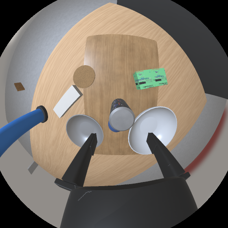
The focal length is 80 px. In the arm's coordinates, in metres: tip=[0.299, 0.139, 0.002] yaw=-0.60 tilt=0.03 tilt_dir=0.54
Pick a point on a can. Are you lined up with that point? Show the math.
Can: pixel (121, 115)
Spot straight below the gripper: (120, 123)
Gap right in the picture ≈ 0.001 m
Gap up in the picture ≈ 0.014 m
Picture right, in the arm's axes = (cos(yaw), sin(yaw)) = (cos(-0.60), sin(-0.60)) = (0.825, -0.565)
Picture up, in the arm's axes = (-sin(yaw), cos(yaw)) = (0.565, 0.825)
Move = gap right × picture right + gap up × picture up = 0.001 × (0.825, -0.565) + 0.014 × (0.565, 0.825) = (0.009, 0.011) m
Goal = tip + move = (0.299, 0.139) + (0.009, 0.011) = (0.308, 0.150) m
Length of the move = √(0.009² + 0.011²) = 0.014 m
Lined up (within 0.02 m)? 0.014 < 0.02, so yes
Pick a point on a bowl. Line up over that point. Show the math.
Bowl: pixel (153, 124)
Spot straight below the gripper: (120, 123)
Gap right in the picture ≈ 0.153 m
Gap up in the picture ≈ -0.071 m
Picture right, in the arm's axes = (cos(yaw), sin(yaw)) = (cos(-0.60), sin(-0.60)) = (0.825, -0.565)
Picture up, in the arm's axes = (-sin(yaw), cos(yaw)) = (0.565, 0.825)
Move = gap right × picture right + gap up × picture up = 0.153 × (0.825, -0.565) + (-0.071) × (0.565, 0.825) = (0.086, -0.145) m
Goal = tip + move = (0.299, 0.139) + (0.086, -0.145) = (0.385, -0.006) m
Length of the move = √(0.086² + (-0.145)²) = 0.169 m
Lined up already (within 0.02 m)? 0.169 ≥ 0.02, so no
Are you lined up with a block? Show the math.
Block: pixel (67, 100)
Spot straight below the gripper: (120, 123)
Gap right in the picture ≈ -0.181 m
Gap up in the picture ≈ 0.033 m
Picture right, in the arm's axes = (cos(yaw), sin(yaw)) = (cos(-0.60), sin(-0.60)) = (0.825, -0.565)
Picture up, in the arm's axes = (-sin(yaw), cos(yaw)) = (0.565, 0.825)
Move = gap right × picture right + gap up × picture up = -0.181 × (0.825, -0.565) + 0.033 × (0.565, 0.825) = (-0.131, 0.129) m
Goal = tip + move = (0.299, 0.139) + (-0.131, 0.129) = (0.168, 0.268) m
Length of the move = √((-0.131)² + 0.129²) = 0.184 m
Lined up (within 0.02 m)? 0.184 ≥ 0.02, so no
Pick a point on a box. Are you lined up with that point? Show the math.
Box: pixel (150, 78)
Spot straight below the gripper: (120, 123)
Gap right in the picture ≈ 0.096 m
Gap up in the picture ≈ 0.102 m
Picture right, in the arm's axes = (cos(yaw), sin(yaw)) = (cos(-0.60), sin(-0.60)) = (0.825, -0.565)
Picture up, in the arm's axes = (-sin(yaw), cos(yaw)) = (0.565, 0.825)
Move = gap right × picture right + gap up × picture up = 0.096 × (0.825, -0.565) + 0.102 × (0.565, 0.825) = (0.137, 0.030) m
Goal = tip + move = (0.299, 0.139) + (0.137, 0.030) = (0.436, 0.169) m
Length of the move = √(0.137² + 0.030²) = 0.140 m
Lined up (within 0.02 m)? 0.140 ≥ 0.02, so no
